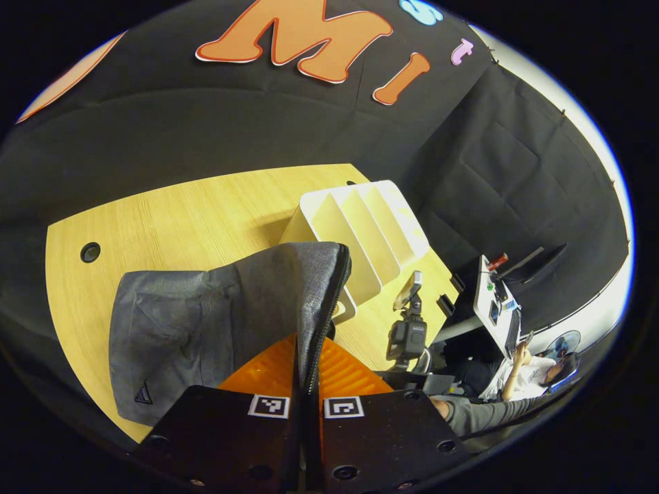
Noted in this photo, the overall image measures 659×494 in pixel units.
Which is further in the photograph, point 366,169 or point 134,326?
point 366,169

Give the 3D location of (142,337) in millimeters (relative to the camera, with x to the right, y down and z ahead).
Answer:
(-297, 170, 230)

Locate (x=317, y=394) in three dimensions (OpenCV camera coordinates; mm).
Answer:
(-3, 71, 74)

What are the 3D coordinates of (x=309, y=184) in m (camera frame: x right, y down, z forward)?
(-0.063, -0.240, 0.720)

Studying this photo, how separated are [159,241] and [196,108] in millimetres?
334

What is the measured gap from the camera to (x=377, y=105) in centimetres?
60.0

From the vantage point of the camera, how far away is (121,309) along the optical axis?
0.767ft

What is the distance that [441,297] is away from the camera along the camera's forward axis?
2.270 feet

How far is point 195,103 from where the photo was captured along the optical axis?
0.28 meters

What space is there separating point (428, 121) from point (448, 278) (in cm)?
86.7

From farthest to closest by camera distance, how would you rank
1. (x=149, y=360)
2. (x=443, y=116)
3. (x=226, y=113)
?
(x=443, y=116), (x=226, y=113), (x=149, y=360)

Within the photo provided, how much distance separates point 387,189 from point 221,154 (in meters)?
0.45

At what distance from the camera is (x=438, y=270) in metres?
0.79

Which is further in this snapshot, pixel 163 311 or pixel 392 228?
pixel 392 228

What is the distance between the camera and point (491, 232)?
1054 mm

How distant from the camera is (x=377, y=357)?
464 millimetres

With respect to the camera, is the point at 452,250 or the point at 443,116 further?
the point at 452,250

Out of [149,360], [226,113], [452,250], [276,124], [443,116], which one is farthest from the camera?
[452,250]

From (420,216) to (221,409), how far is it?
136.6 centimetres

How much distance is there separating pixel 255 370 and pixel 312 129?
68.9 centimetres

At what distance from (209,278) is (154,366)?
0.21m

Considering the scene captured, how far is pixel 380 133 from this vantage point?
80.5 cm

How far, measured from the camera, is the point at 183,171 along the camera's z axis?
43.9 cm
